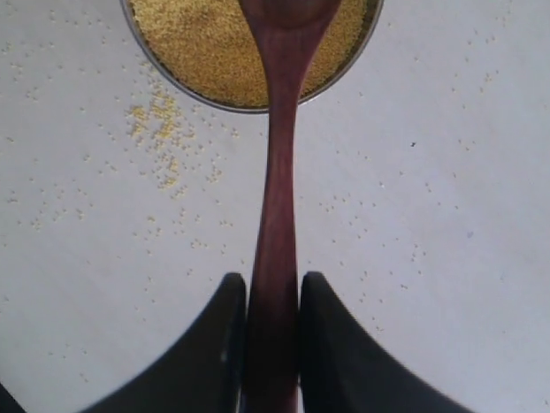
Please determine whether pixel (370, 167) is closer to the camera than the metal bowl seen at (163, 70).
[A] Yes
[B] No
[B]
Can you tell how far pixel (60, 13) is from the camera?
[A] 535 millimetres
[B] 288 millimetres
[B]
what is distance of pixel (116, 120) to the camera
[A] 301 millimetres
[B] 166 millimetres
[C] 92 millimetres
[A]
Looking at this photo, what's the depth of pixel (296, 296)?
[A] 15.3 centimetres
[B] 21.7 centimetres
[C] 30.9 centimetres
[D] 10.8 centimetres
[D]
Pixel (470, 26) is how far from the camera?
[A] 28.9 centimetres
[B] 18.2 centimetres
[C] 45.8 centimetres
[A]
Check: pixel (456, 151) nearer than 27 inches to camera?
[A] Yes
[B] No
[A]
